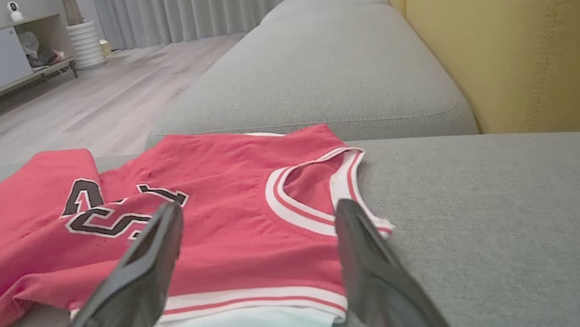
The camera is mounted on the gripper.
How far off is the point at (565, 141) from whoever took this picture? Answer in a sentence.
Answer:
The camera sees the point at (565, 141) at a depth of 0.368m.
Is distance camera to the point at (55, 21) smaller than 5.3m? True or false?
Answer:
true
